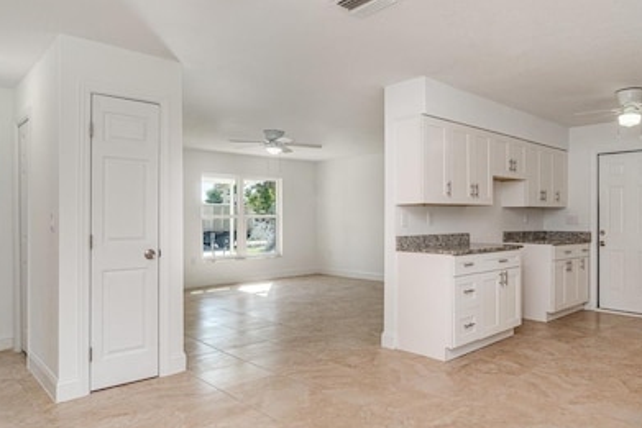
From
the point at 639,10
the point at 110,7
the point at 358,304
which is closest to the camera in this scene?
the point at 639,10

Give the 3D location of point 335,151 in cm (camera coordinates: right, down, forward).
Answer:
(35, -119, 889)

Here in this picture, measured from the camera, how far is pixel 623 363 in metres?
3.49

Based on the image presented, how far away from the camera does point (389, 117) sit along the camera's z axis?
4402mm

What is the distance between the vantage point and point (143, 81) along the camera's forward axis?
383 centimetres

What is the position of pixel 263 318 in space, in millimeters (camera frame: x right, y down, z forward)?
(-649, 1294, 5851)

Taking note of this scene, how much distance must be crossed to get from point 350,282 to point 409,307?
463 centimetres

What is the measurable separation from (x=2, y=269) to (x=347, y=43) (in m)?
3.98

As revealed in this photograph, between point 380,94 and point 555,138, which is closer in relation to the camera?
point 380,94

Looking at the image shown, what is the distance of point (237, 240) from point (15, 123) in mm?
4784

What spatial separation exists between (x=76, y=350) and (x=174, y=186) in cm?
134

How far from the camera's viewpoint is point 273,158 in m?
9.78

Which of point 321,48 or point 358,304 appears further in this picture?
point 358,304

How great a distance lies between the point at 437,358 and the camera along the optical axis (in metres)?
3.91

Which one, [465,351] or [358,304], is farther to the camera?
[358,304]

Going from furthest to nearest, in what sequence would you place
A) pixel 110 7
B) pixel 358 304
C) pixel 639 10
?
pixel 358 304
pixel 110 7
pixel 639 10

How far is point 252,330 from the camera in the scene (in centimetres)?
527

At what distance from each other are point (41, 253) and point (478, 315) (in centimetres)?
360

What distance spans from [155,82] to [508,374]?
360 cm

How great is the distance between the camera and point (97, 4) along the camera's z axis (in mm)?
2966

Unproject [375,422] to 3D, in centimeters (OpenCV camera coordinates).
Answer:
(34, 126, 276)

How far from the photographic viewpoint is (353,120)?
6.04 m

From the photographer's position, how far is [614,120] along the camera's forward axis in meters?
5.30
